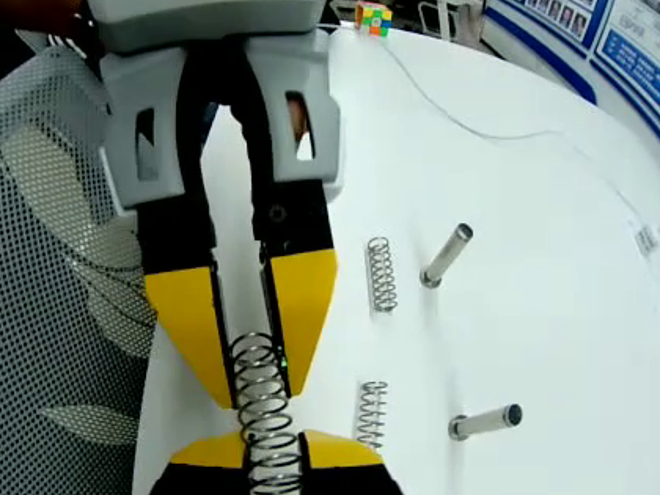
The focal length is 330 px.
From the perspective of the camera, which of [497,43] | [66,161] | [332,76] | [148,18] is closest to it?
[148,18]

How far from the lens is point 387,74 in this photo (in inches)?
16.74

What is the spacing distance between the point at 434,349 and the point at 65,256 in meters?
0.248

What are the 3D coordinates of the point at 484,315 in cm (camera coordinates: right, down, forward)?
(11.7, 4.7, 22.5)

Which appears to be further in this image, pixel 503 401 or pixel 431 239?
pixel 431 239

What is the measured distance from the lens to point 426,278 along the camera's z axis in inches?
9.07

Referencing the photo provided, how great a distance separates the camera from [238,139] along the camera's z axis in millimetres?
297

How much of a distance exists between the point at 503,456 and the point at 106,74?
288 mm

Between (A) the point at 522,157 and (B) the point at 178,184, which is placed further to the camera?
(A) the point at 522,157

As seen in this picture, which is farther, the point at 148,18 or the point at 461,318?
the point at 461,318

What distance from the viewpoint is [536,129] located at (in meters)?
0.424

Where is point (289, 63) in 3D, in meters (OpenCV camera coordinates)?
(-0.011, -0.061, 0.098)

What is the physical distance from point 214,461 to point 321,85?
119mm

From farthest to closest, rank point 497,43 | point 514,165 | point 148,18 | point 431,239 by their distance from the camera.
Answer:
point 497,43 → point 514,165 → point 431,239 → point 148,18

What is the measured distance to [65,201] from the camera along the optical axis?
160mm

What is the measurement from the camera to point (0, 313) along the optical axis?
0.357 feet

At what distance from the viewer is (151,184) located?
89 mm

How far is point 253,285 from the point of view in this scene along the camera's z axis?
21.3 cm

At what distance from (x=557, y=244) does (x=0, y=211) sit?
44.9 cm

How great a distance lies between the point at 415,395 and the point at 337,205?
15.3 centimetres

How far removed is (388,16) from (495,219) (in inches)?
18.17

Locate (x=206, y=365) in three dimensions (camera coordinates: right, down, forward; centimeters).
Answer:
(-3.9, 3.8, 9.6)

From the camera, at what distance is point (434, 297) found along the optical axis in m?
0.227
